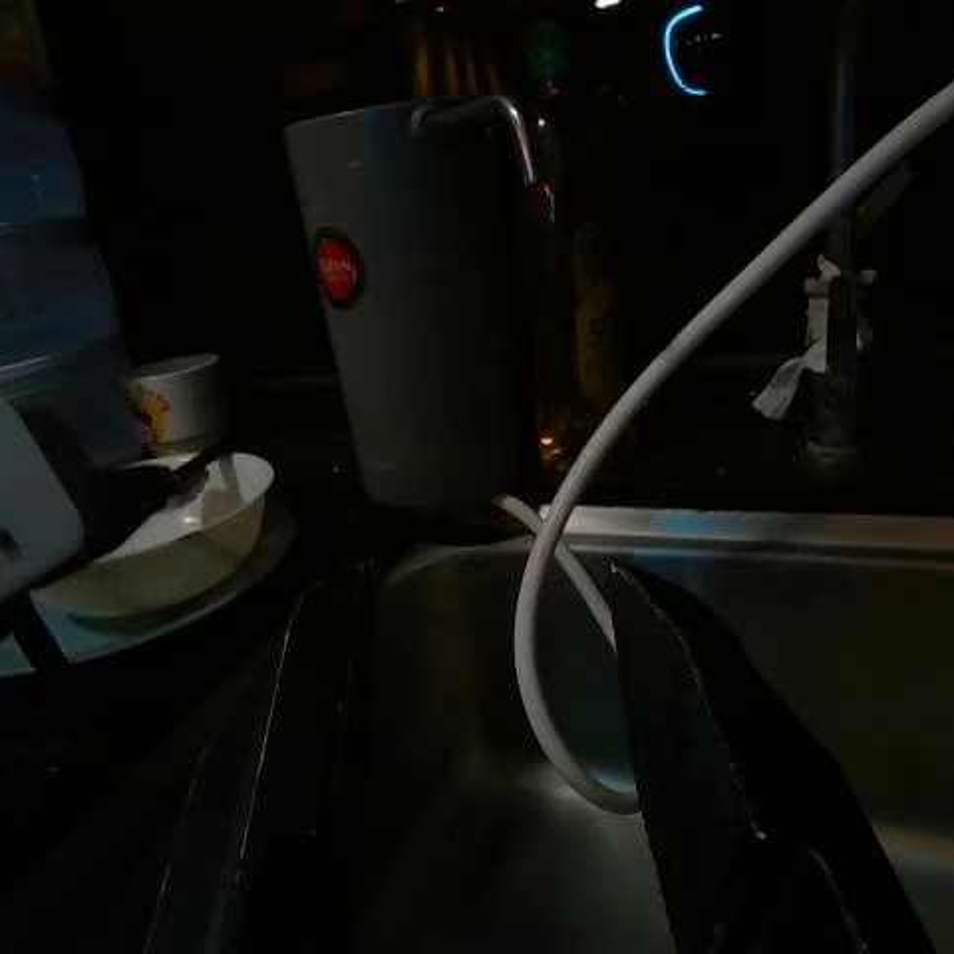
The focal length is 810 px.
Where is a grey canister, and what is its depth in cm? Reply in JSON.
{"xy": [402, 183], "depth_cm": 44.1}
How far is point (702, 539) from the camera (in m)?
0.480
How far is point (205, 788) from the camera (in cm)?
7.1
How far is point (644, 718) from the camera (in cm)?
9.3
